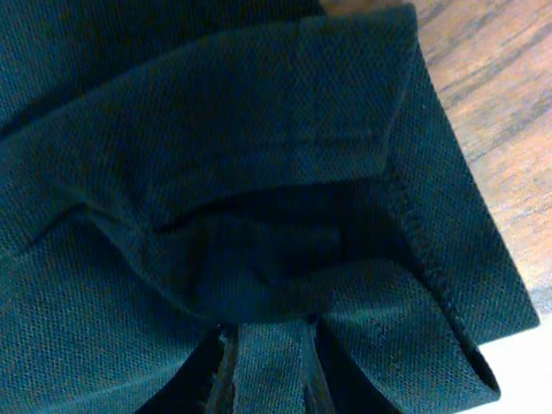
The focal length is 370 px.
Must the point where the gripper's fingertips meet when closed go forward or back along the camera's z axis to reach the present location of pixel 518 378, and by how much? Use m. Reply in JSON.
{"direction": "forward", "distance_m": 0.018}

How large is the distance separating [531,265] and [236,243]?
0.078 meters

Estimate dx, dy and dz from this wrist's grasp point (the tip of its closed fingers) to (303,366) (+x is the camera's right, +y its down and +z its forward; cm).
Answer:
(0.9, 0.8, 0.4)

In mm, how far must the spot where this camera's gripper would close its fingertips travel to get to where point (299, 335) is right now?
9

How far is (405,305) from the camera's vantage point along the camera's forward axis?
9.3 centimetres

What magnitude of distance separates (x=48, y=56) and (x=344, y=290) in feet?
0.281

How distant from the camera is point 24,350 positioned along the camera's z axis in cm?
10.1

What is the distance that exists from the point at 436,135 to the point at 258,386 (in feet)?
0.271

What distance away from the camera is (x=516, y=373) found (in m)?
0.113

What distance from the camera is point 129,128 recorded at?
0.082 meters

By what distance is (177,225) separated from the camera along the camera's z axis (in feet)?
0.299

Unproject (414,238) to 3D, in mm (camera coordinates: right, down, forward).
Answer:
(34, 8, 91)

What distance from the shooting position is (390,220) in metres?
0.090

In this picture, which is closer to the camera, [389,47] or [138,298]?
[389,47]

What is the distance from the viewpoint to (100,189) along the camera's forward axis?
87 millimetres

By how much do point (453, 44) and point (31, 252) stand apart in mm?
111

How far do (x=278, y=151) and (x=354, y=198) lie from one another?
2.1 cm

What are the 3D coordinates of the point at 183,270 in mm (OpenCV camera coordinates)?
(-24, 16, 95)

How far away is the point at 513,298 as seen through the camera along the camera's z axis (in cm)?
9.6

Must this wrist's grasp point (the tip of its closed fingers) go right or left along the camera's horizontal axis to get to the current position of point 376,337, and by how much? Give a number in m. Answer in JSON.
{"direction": "right", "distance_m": 0.027}

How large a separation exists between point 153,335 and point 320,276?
0.048 metres

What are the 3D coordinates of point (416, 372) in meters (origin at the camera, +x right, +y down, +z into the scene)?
(0.036, 0.043, 0.097)

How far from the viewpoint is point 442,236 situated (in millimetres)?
92
